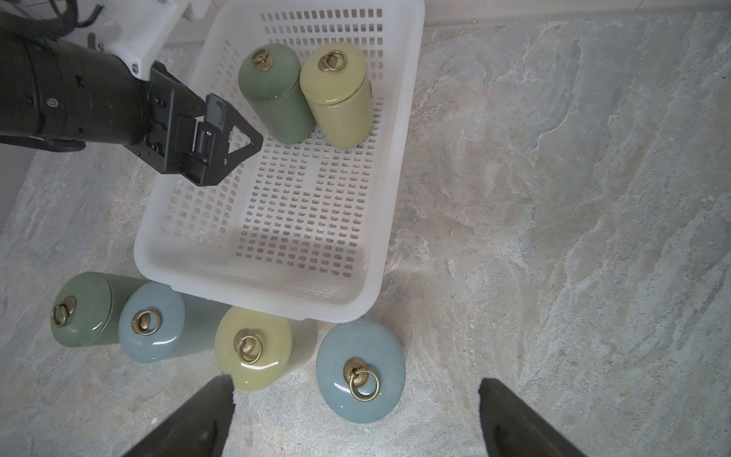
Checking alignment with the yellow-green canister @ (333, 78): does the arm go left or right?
left

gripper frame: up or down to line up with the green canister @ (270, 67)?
up

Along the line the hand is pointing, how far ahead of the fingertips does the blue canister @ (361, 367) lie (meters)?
0.086m

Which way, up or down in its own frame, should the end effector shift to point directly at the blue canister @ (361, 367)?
down

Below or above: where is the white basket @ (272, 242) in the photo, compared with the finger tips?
above

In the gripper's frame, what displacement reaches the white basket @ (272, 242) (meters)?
0.119m left, 0.077m down, 0.261m forward

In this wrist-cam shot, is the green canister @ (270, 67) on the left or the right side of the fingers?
left

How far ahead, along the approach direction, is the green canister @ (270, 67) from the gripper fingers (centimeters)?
29.7cm

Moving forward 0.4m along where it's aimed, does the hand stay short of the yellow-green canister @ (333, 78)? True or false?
false

